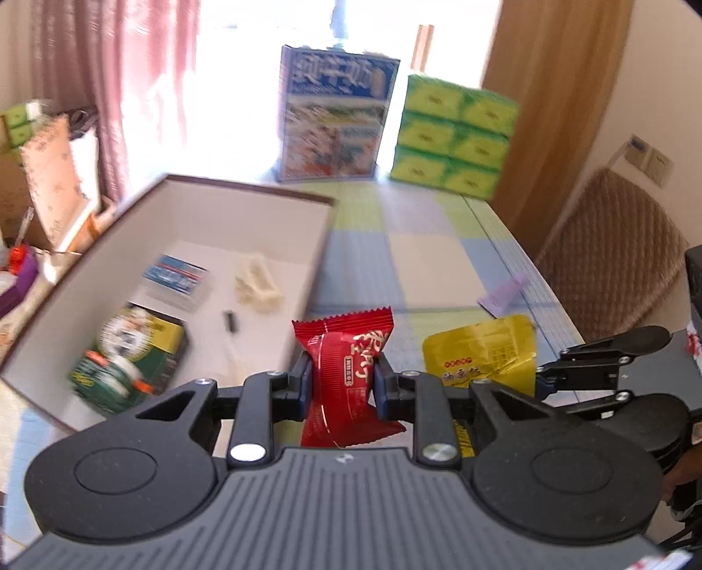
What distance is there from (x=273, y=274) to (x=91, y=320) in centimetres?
24.9

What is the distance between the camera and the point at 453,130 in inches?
24.92

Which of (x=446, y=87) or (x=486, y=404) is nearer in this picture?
(x=486, y=404)

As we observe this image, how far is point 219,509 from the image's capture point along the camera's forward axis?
0.142ft

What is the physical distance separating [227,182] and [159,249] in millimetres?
143

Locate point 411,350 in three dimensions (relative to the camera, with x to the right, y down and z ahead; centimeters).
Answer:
(8.1, 8.6, 38.8)

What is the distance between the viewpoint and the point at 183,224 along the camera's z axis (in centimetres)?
44.0

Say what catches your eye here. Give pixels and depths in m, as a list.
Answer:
- red snack packet [345,379]: 0.121 m
- brown box [246,193]: 0.398 m

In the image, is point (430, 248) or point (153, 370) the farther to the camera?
point (430, 248)

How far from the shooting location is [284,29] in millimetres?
1349

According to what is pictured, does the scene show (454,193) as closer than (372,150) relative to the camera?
No

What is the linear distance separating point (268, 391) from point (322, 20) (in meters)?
2.027

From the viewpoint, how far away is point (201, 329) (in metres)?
0.357

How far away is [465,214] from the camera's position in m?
0.665

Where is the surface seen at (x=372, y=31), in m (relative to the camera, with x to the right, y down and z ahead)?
(0.142, -1.268, 1.320)

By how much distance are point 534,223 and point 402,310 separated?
828 mm

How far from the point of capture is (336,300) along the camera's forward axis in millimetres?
432

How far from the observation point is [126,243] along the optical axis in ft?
1.093
